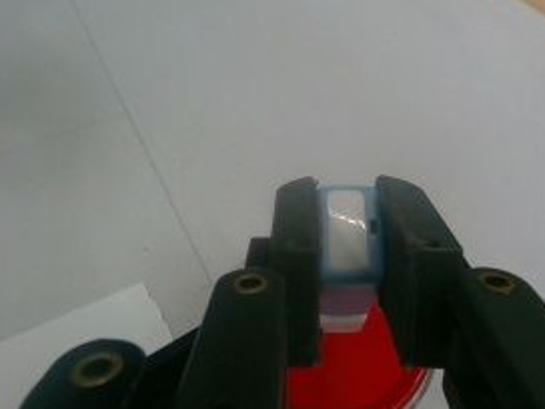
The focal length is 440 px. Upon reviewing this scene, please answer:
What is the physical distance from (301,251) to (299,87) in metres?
0.198

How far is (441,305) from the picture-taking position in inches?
2.62

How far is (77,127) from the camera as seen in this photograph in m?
0.231

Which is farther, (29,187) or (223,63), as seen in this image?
(223,63)

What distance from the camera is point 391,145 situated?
227 mm

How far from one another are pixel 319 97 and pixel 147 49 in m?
0.110

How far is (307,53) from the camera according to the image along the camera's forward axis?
269 millimetres

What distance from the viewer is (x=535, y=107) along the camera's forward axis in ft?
0.806

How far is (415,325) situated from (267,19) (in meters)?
0.265

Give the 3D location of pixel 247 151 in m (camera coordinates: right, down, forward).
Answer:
(-0.012, -0.027, 0.223)

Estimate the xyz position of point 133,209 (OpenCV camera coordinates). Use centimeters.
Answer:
(-6.2, 0.2, 20.3)

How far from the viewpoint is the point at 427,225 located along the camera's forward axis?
7.1cm

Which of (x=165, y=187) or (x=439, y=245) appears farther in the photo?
(x=165, y=187)

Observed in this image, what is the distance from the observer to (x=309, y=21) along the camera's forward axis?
11.33 inches

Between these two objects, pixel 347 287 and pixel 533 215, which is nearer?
pixel 347 287

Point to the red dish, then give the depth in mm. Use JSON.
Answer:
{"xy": [355, 371], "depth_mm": 150}

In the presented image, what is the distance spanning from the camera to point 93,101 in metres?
0.242

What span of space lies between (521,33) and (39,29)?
1.048 ft
